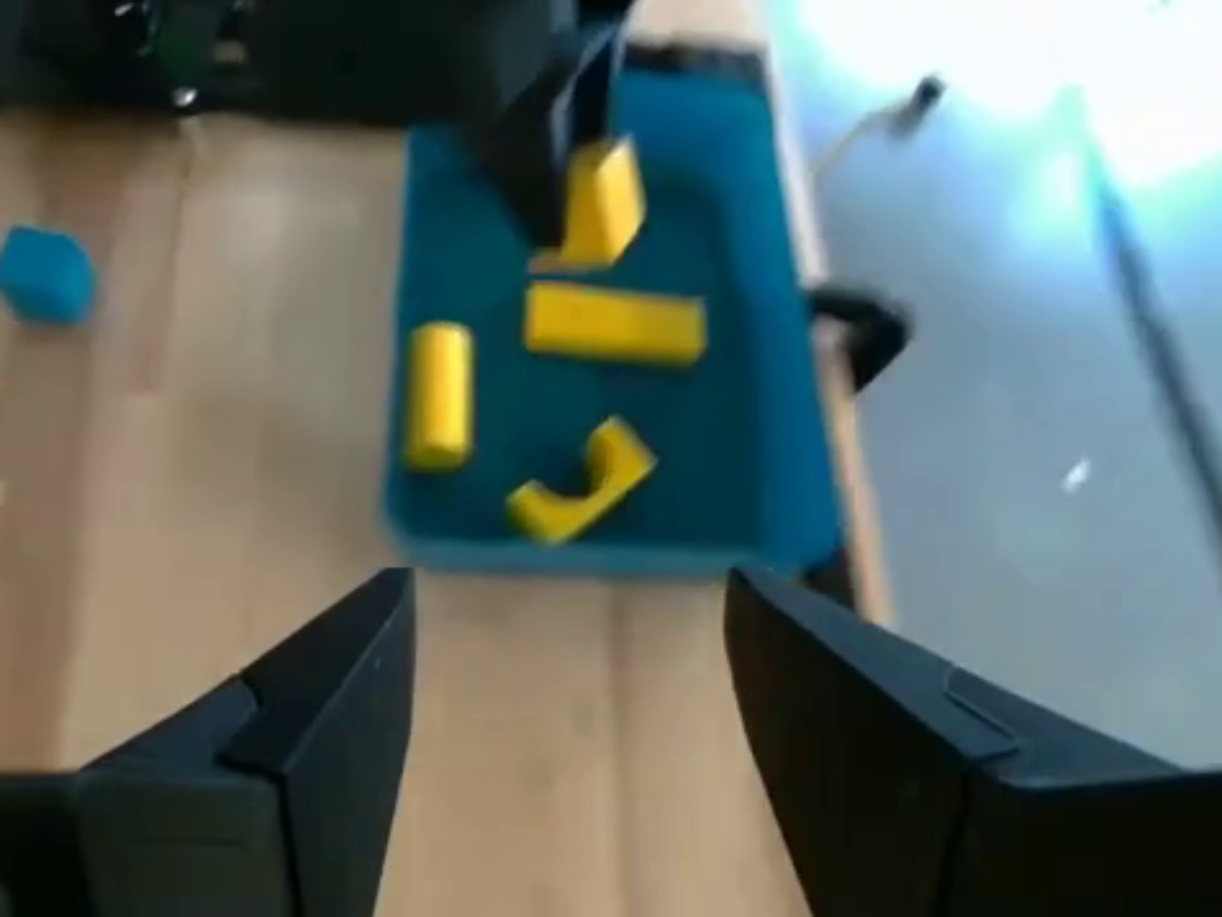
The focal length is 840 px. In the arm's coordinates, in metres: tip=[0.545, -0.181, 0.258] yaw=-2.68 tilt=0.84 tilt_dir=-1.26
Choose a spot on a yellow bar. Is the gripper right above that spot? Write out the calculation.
Yellow bar: pixel (442, 342)
Where the gripper would land: (420, 787)
Error right in the picture ≈ -0.002 m
Error up in the picture ≈ 0.190 m
Picture right, in the arm's axes = (cos(yaw), sin(yaw)) = (cos(-2.68), sin(-2.68)) = (-0.895, -0.445)
Picture up, in the arm's axes = (-sin(yaw), cos(yaw)) = (0.445, -0.895)
Move = error right × picture right + error up × picture up = -0.002 × (-0.895, -0.445) + 0.190 × (0.445, -0.895) = (0.086, -0.169) m
Target = tip + move = (0.545, -0.181) + (0.086, -0.169) = (0.631, -0.350) m
Distance to move = √(0.086² + (-0.169)²) = 0.190 m
Lined up (within 0.02 m)? 0.190 ≥ 0.02, so no
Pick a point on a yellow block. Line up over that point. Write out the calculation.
Yellow block: pixel (555, 517)
Where the gripper would land: (420, 787)
Error right in the picture ≈ 0.050 m
Error up in the picture ≈ 0.107 m
Picture right, in the arm's axes = (cos(yaw), sin(yaw)) = (cos(-2.68), sin(-2.68)) = (-0.895, -0.445)
Picture up, in the arm's axes = (-sin(yaw), cos(yaw)) = (0.445, -0.895)
Move = error right × picture right + error up × picture up = 0.050 × (-0.895, -0.445) + 0.107 × (0.445, -0.895) = (0.003, -0.118) m
Target = tip + move = (0.545, -0.181) + (0.003, -0.118) = (0.548, -0.299) m
Distance to move = √(0.003² + (-0.118)²) = 0.118 m
Lined up to begin with (within 0.02 m)? 0.118 ≥ 0.02, so no
